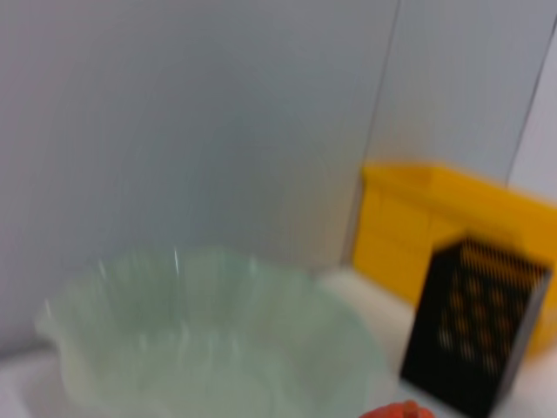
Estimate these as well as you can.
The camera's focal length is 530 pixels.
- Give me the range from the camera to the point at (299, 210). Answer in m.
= 0.532
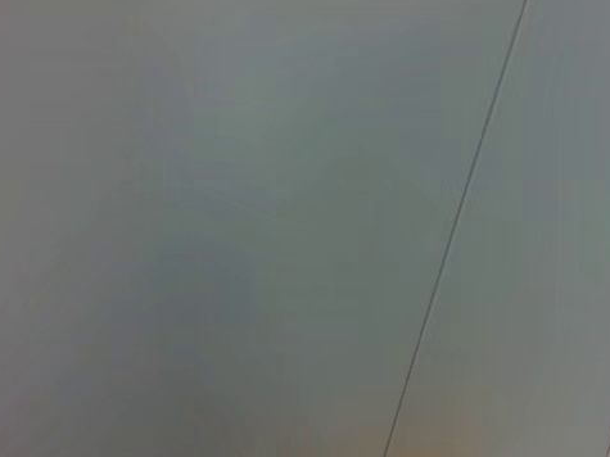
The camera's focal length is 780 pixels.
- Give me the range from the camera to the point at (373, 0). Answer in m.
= 0.489
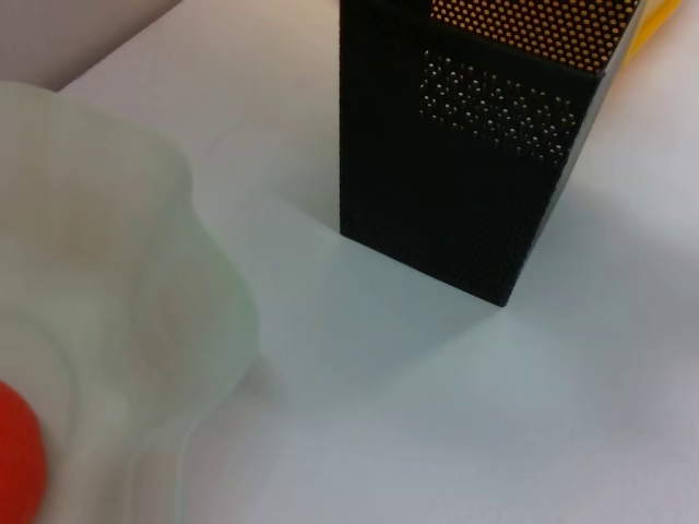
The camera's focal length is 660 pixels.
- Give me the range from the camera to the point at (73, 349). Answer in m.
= 0.238
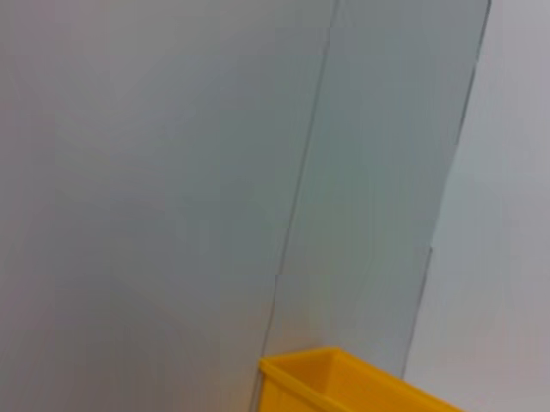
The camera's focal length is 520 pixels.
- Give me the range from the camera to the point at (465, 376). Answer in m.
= 0.846
